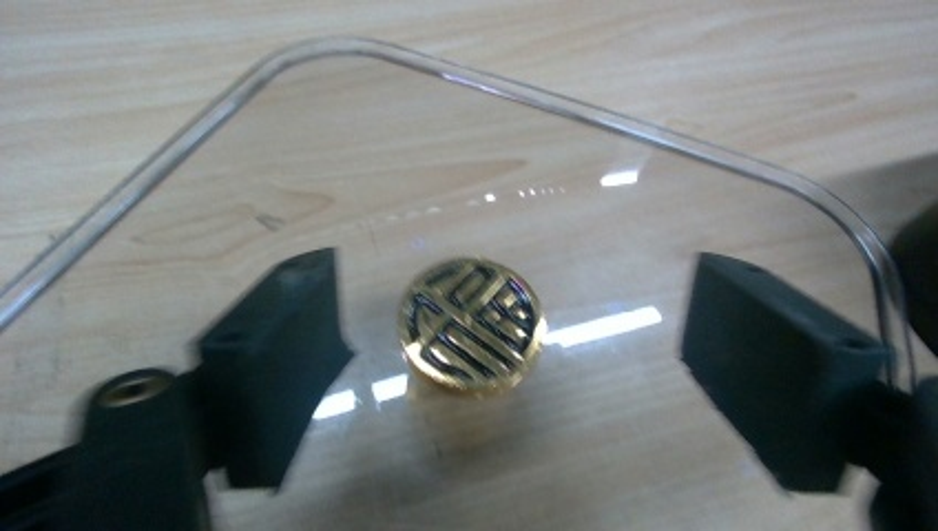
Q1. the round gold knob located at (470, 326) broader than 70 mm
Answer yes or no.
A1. no

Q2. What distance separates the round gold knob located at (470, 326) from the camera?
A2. 11 cm

